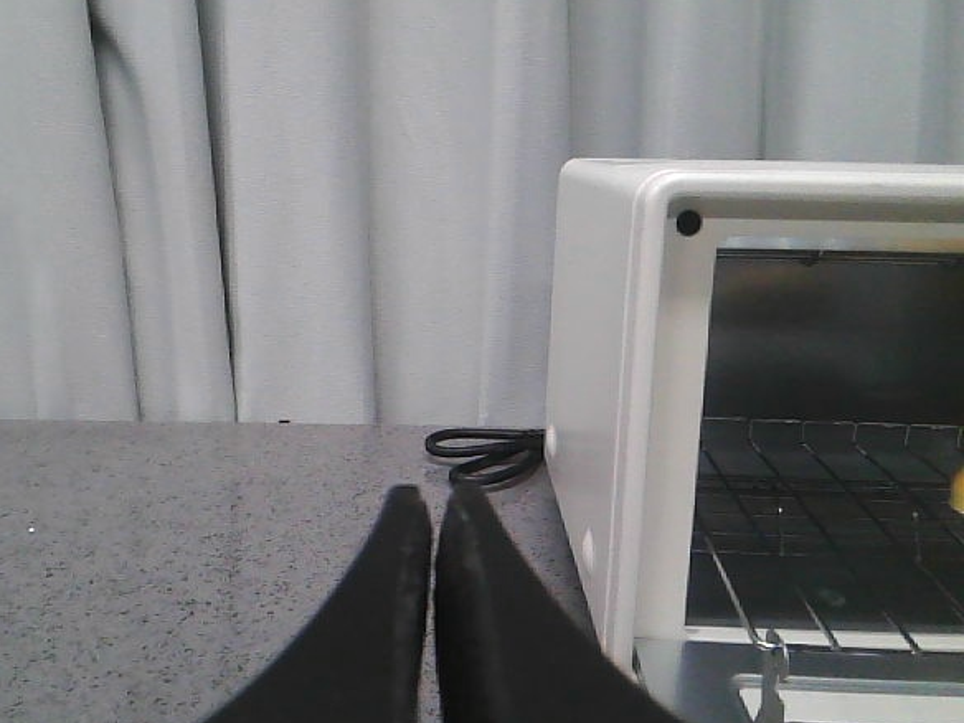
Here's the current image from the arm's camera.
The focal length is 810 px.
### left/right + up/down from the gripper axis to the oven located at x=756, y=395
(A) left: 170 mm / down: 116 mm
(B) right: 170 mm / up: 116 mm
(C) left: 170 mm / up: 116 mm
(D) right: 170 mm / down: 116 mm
(D) right: 170 mm / down: 116 mm

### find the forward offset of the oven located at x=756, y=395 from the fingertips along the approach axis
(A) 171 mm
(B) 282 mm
(B) 282 mm

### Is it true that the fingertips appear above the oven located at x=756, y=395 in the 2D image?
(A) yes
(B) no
(B) no

